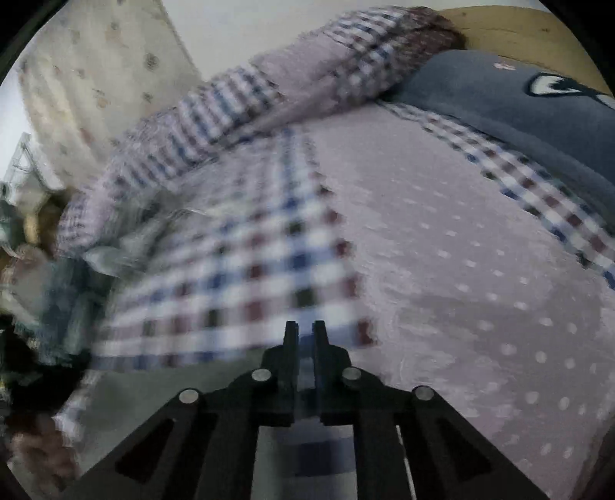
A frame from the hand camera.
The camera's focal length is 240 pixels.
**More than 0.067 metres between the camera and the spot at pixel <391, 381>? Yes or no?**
Yes

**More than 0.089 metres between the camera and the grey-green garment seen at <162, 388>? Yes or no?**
Yes

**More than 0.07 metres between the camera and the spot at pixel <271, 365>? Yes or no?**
Yes

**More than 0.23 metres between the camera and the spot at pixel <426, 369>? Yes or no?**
No

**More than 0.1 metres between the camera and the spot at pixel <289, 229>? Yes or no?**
Yes

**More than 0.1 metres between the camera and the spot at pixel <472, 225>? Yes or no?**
Yes

